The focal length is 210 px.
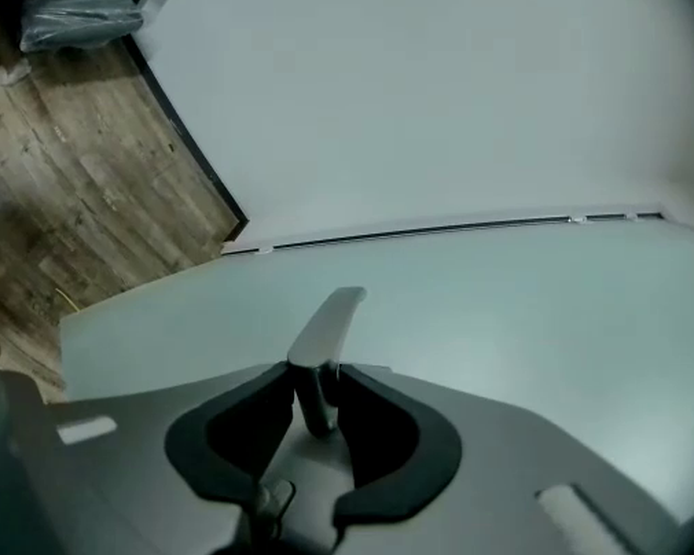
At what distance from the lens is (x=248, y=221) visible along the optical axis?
43.92 inches

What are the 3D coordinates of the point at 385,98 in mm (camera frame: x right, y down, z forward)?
(149, -606, 571)

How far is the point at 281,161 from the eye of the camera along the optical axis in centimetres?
81.0

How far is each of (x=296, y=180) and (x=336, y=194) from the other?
7.75 inches

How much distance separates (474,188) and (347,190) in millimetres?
541

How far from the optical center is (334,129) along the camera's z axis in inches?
26.93

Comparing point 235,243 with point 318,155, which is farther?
point 235,243

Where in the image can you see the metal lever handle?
[330,322]

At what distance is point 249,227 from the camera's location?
3.544 feet

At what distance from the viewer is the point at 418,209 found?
0.78 meters

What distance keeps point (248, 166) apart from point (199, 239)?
45.4cm

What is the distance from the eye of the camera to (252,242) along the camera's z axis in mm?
993

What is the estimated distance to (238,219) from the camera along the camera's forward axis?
1.10 metres

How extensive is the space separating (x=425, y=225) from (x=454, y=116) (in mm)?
407

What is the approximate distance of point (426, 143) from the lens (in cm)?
66.6

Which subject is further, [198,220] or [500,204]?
[198,220]

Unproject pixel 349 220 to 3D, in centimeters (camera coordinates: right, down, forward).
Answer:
(1.4, -24.1, 85.9)
